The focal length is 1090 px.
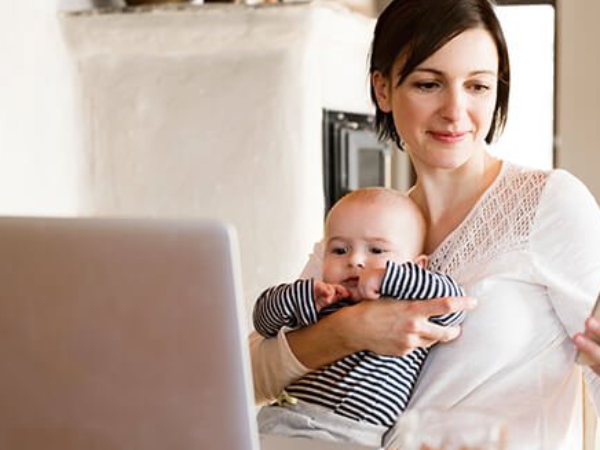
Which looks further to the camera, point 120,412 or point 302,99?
point 302,99

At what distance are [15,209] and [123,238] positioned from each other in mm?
1968

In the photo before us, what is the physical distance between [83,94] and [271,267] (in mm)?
746

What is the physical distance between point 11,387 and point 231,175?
1973 mm

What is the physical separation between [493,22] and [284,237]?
4.63 feet

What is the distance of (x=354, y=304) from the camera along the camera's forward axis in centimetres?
159

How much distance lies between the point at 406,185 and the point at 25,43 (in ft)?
13.4

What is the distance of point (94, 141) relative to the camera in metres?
3.15

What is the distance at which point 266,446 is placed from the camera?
123cm

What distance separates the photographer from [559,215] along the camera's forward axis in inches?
60.4

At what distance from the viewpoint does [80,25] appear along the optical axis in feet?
9.91

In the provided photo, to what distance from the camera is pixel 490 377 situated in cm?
151

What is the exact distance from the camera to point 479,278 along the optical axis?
154 centimetres

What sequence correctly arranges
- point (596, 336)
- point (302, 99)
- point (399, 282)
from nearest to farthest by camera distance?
point (596, 336)
point (399, 282)
point (302, 99)

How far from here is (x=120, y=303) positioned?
3.23ft

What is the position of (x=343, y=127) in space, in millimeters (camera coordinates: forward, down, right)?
(3211, -289, 128)

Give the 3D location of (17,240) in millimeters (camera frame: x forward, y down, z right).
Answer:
(1024, 14, -266)

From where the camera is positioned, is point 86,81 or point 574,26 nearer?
point 86,81

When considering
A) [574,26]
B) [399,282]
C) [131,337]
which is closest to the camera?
[131,337]

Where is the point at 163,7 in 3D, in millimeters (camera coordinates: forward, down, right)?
(2963, -592, -373)

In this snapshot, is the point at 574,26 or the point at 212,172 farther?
the point at 574,26

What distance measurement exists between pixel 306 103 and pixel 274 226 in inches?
13.6

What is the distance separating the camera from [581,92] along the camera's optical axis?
5.42m
